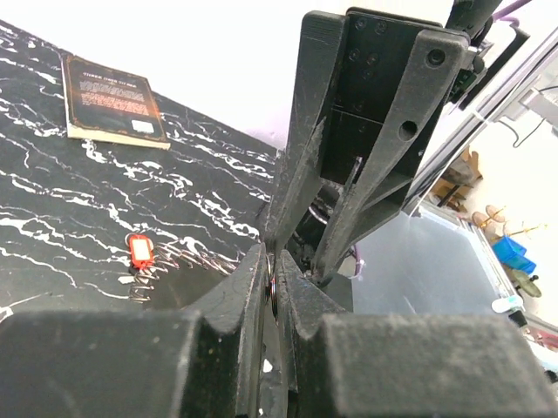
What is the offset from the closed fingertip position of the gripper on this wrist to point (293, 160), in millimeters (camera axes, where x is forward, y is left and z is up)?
(29, -13, 45)

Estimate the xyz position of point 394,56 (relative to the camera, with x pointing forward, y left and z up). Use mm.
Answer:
(170, -61, 78)

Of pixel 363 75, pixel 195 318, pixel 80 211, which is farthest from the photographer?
pixel 80 211

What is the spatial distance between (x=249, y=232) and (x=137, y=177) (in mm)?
177

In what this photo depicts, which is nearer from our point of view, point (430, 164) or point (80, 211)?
point (80, 211)

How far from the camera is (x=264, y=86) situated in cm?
67.6

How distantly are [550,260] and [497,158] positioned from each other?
1005mm

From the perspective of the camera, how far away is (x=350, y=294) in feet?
1.651

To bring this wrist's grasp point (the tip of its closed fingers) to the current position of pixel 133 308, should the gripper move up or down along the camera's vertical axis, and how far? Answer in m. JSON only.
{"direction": "down", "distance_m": 0.080}

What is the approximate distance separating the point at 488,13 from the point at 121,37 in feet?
2.102

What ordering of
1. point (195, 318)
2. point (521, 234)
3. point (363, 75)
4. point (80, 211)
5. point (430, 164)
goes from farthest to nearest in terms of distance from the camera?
point (521, 234)
point (430, 164)
point (80, 211)
point (363, 75)
point (195, 318)

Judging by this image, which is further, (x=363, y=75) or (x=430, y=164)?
(x=430, y=164)

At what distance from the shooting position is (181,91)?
2.281ft

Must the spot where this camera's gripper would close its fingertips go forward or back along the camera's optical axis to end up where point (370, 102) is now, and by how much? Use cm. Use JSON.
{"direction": "forward", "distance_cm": 3.8}

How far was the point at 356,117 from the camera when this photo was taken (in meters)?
0.196

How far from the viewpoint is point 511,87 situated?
609 mm

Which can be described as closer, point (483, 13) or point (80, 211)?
point (483, 13)

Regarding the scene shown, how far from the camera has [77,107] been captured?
49.8cm

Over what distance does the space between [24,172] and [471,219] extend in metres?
2.804

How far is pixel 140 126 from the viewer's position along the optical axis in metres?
0.543

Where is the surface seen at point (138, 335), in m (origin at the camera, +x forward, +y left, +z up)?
(0.032, 0.013, -0.012)

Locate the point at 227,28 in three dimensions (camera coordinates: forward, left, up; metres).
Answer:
(0.616, 0.081, 0.332)

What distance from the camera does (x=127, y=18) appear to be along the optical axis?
0.621 m

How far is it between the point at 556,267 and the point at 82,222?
2477mm

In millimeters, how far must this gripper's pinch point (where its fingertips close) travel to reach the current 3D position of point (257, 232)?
362

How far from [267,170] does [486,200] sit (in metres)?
2.608

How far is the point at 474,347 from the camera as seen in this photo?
1.24 inches
